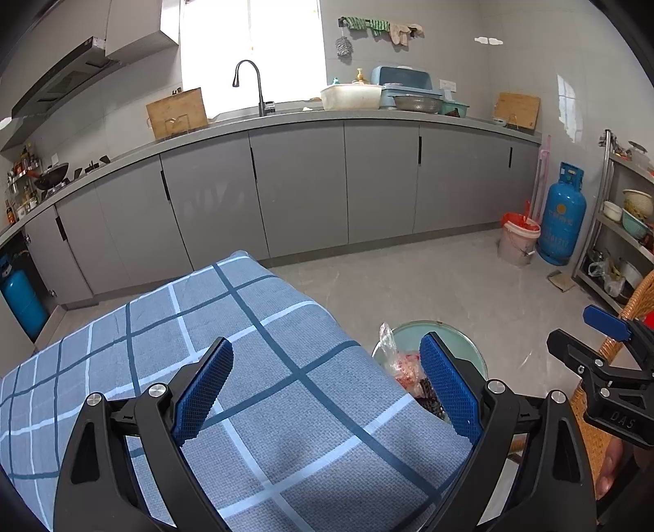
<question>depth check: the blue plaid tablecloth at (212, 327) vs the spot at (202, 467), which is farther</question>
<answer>The blue plaid tablecloth at (212, 327).</answer>
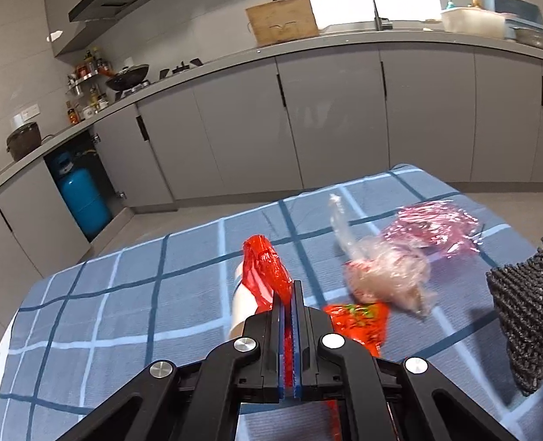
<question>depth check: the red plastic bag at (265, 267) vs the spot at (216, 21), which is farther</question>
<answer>The spot at (216, 21).</answer>
